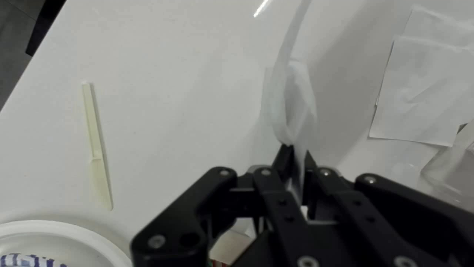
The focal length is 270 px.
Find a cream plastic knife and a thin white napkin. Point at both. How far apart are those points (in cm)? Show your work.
Cream plastic knife: at (95, 148), depth ≈ 30.2 cm
Thin white napkin: at (292, 96), depth ≈ 16.2 cm
Offset across the image ≈ 19.5 cm
Depth offset = 30.2 − 16.2 = 14.0 cm
Total distance = √(offset across the image² + depth offset²) = √(19.5² + 14.0²) = 24.0 cm
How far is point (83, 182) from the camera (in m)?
0.31
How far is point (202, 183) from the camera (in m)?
0.12
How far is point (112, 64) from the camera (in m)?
0.28
